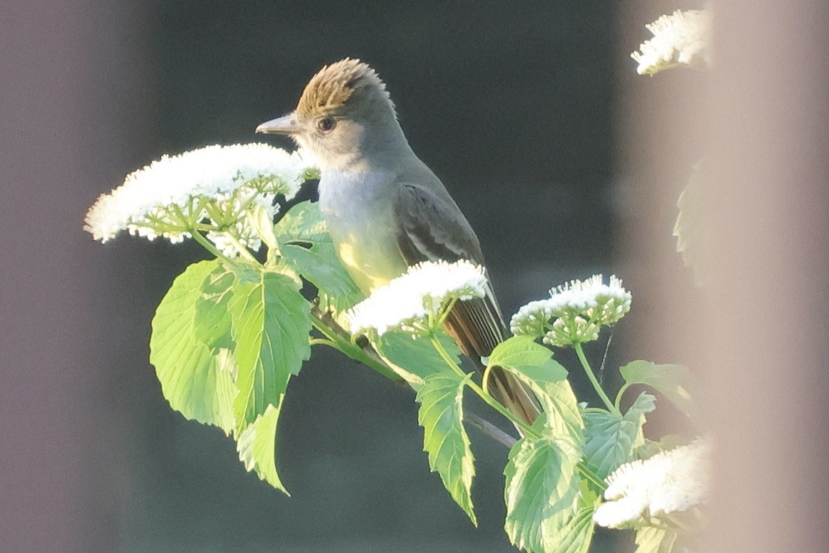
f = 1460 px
the surface at (213, 414)-the surface at (0, 121) closer to camera: The surface at (213, 414).
the surface at (17, 238)-the white flower cluster at (198, 193) closer to camera: The white flower cluster at (198, 193).
the serrated green leaf at (190, 356)-the surface at (774, 75) closer to camera: The surface at (774, 75).
